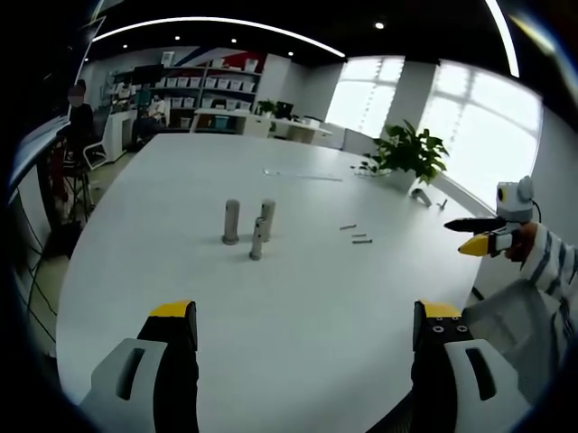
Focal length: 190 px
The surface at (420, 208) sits 73.0 centimeters from the camera.
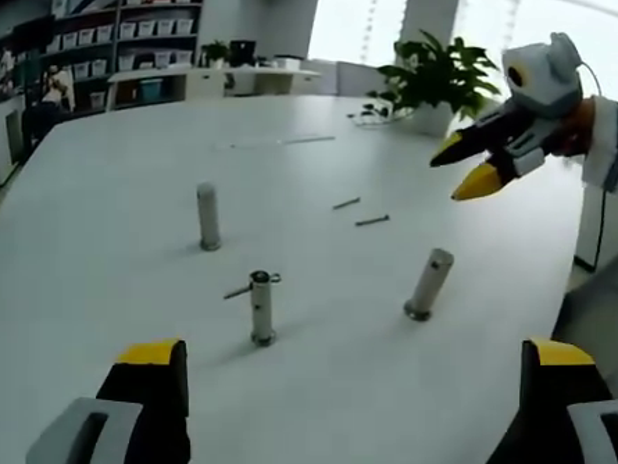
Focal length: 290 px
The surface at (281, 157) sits 52.3 centimeters from the camera.
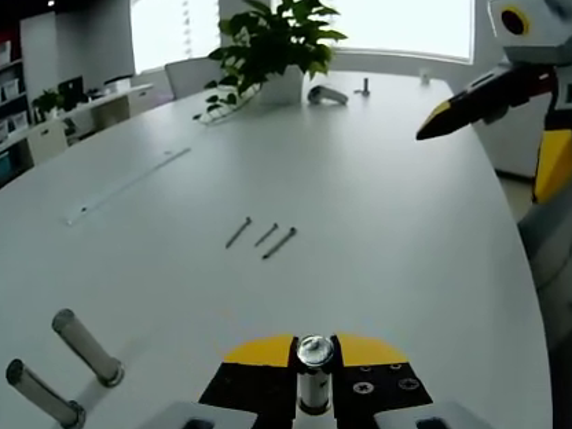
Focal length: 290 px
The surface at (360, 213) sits 32.2 centimeters from the camera.
